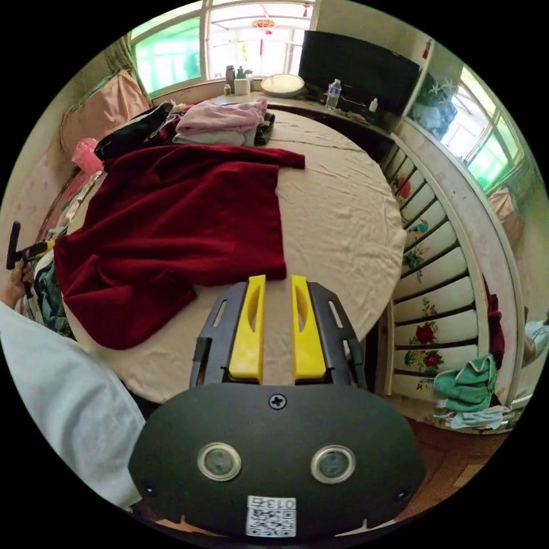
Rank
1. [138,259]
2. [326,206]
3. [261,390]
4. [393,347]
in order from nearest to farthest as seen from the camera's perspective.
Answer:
[261,390]
[138,259]
[326,206]
[393,347]

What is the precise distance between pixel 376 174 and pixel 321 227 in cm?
37.5

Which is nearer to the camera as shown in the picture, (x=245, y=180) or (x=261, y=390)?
(x=261, y=390)

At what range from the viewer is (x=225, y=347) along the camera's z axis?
0.221ft

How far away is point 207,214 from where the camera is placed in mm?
266

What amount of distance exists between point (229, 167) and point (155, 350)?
382mm

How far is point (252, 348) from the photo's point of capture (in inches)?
2.67

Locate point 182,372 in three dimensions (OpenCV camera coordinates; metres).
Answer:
(-0.141, 0.141, 0.192)

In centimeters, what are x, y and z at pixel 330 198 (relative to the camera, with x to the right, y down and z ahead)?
(13.1, -18.9, 33.5)

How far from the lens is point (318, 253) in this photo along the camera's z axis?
280 mm

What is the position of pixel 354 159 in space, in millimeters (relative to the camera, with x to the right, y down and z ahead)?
(277, -416, 427)

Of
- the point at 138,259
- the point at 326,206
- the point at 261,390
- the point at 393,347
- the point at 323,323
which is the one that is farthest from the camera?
the point at 393,347

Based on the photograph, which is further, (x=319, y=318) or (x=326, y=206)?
(x=326, y=206)

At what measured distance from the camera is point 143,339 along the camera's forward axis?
0.196 metres

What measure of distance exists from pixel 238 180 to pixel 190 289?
24.0 cm

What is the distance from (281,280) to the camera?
0.844 feet

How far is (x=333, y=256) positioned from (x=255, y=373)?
263 mm

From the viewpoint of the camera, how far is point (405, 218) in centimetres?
65.4

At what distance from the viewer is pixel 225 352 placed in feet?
0.215

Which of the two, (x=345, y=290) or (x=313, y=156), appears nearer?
(x=345, y=290)

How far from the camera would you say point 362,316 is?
247mm

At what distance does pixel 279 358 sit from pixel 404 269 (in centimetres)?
81.4

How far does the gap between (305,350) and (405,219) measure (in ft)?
3.181
